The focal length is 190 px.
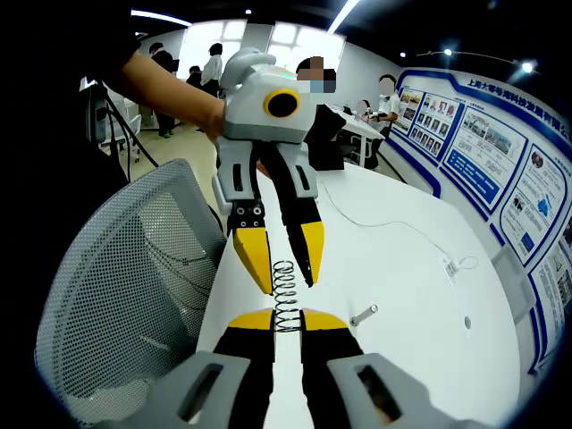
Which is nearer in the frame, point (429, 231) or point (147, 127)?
point (429, 231)

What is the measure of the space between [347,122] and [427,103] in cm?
220.6

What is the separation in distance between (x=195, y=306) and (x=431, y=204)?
3.190 feet

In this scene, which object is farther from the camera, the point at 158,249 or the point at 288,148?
the point at 158,249

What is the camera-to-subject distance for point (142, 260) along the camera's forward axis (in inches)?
6.95

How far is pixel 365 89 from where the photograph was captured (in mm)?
3442

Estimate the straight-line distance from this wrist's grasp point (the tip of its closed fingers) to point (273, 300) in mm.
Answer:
147

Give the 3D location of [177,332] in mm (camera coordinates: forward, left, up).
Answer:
(209, 169, -168)

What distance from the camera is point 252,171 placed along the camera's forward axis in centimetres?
15.2

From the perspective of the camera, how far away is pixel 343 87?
3497 millimetres

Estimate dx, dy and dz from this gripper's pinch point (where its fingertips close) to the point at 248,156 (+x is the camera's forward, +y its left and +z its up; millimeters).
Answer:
(23, 38, 115)

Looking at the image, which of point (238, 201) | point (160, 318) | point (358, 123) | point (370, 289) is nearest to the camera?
point (238, 201)

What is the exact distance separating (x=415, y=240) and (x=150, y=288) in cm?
60.9

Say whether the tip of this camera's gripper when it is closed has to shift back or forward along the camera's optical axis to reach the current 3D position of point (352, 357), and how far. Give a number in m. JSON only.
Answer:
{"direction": "back", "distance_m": 0.071}

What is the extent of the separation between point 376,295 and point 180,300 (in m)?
0.33

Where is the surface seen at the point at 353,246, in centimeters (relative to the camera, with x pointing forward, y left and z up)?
(38.3, -13.6, -5.5)

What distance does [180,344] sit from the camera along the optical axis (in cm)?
20.8

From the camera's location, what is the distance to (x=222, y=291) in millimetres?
248

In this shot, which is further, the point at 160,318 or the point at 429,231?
the point at 429,231

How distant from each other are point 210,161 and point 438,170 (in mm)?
3225

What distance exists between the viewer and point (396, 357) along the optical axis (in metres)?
0.21

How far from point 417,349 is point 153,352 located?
0.42 metres

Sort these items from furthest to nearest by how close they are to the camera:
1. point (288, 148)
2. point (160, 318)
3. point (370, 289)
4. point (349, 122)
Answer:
point (349, 122) > point (370, 289) > point (160, 318) > point (288, 148)

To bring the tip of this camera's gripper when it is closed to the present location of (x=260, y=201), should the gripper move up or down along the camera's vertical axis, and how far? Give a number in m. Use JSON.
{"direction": "up", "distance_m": 0.076}

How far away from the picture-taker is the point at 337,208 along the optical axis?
1.545 feet

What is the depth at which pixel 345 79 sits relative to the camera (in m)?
3.38

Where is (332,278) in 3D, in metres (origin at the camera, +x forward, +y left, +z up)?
(0.312, -0.074, -0.101)
